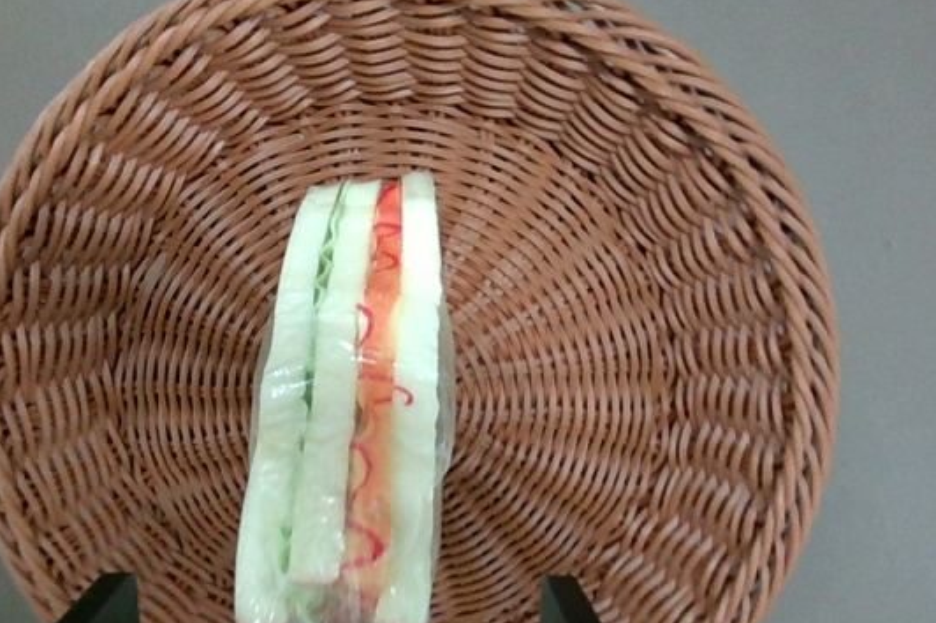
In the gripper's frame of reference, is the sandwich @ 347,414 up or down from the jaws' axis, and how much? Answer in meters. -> Shift 0.038 m up.
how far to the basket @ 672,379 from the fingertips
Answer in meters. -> The gap is 0.165 m.
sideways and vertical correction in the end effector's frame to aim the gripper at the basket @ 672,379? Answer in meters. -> You'd move 0.121 m right and 0.031 m up.
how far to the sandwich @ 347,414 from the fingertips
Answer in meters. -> The gap is 0.043 m.
